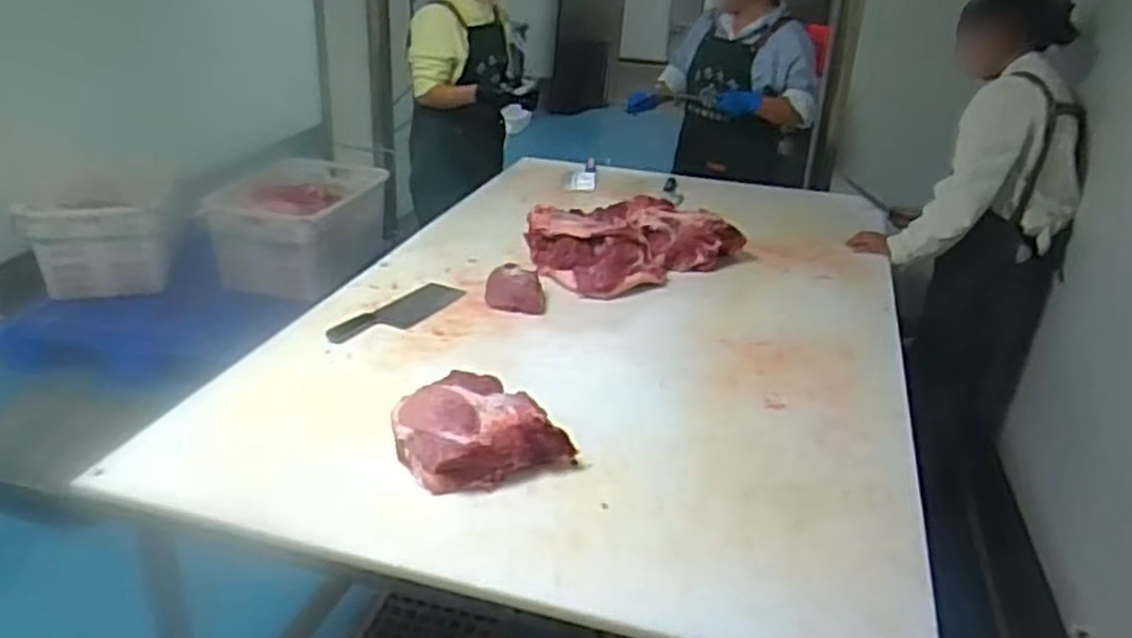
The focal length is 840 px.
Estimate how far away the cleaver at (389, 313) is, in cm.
172.2
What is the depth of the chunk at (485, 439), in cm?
130.8
